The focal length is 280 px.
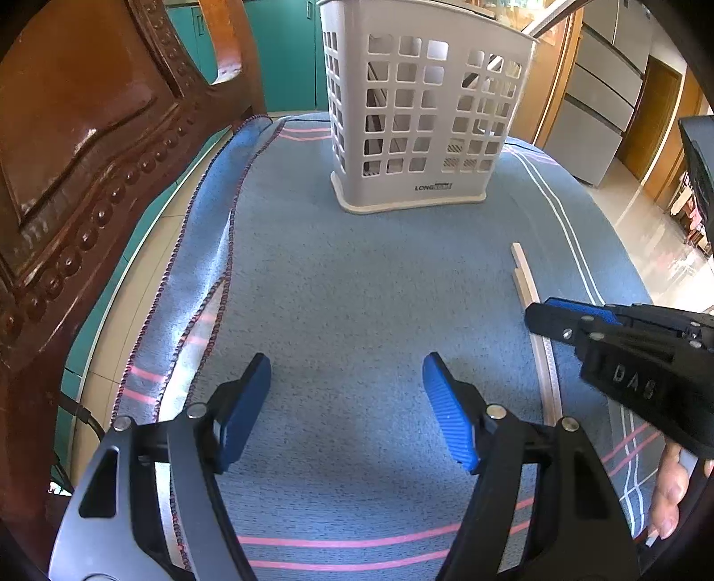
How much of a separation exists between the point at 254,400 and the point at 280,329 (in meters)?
0.04

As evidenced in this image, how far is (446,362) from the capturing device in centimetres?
12.6

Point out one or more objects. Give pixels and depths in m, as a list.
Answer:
- chopsticks [527,281]: 0.151 m
- blue cloth [348,277]: 0.153 m
- basket [414,111]: 0.134 m

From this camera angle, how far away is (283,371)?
0.12 metres

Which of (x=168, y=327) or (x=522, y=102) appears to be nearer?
(x=168, y=327)

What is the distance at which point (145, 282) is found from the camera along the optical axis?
0.64 m

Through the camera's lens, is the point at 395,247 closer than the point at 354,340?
No

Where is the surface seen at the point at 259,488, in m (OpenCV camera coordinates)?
(-0.037, 0.085, 0.090)

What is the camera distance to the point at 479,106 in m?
0.13

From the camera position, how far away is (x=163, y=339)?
0.396 ft

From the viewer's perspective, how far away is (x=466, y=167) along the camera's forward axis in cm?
17.7

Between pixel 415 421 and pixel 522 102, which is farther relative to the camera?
pixel 522 102

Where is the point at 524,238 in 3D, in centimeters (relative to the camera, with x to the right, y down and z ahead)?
(13.6, -3.8, 17.5)

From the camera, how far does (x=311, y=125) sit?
0.813 ft

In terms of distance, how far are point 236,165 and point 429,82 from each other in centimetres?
15.3

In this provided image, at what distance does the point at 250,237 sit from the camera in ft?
0.53

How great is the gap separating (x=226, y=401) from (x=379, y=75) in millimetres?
165

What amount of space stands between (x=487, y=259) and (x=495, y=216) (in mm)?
50
